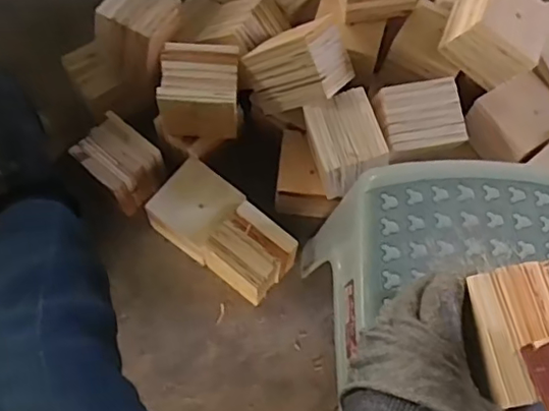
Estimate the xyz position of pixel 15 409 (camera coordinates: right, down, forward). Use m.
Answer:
(-0.142, 0.112, 0.331)

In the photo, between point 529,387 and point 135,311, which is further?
point 135,311

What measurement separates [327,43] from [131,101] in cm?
29.1

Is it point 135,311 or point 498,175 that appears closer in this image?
point 498,175

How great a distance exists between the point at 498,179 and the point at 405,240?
0.111 metres

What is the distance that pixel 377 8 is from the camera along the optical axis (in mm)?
784

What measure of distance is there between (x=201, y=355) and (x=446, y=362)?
0.459m

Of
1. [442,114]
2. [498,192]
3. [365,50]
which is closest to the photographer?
[498,192]

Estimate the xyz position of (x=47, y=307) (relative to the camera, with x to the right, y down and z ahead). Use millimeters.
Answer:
(-174, 78, 461)

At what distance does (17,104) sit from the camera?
2.500 ft

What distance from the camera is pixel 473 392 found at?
40.4 centimetres

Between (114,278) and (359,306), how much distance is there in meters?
0.441

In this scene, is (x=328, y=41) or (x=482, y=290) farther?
(x=328, y=41)

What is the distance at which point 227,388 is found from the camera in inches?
30.46

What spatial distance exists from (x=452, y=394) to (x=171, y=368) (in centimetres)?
47.6

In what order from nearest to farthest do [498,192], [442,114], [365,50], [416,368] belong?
1. [416,368]
2. [498,192]
3. [442,114]
4. [365,50]

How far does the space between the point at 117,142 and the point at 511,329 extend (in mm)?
584

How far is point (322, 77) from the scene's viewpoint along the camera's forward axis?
0.708 metres

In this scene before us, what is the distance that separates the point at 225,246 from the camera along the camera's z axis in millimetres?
752

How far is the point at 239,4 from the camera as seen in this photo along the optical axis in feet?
2.767

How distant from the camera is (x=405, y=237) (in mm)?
526

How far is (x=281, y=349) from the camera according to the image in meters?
0.798

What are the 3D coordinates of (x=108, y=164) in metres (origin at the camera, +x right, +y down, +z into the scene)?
(-0.222, -0.055, 0.802)
